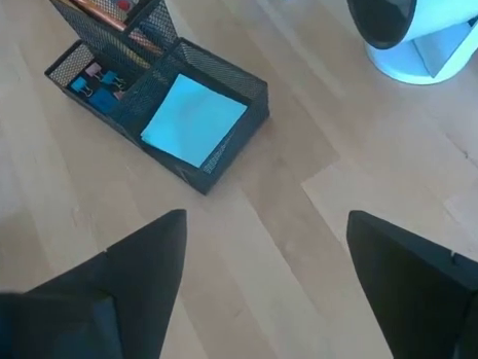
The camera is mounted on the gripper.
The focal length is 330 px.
(1) Would you agree or disagree with calling it a mistake to say the white lamp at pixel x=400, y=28 is right of the gripper from the camera's view?
Solution: Disagree.
(2) After turning this image 90 degrees to the left, is the white lamp in the top or bottom half?
Solution: Top.
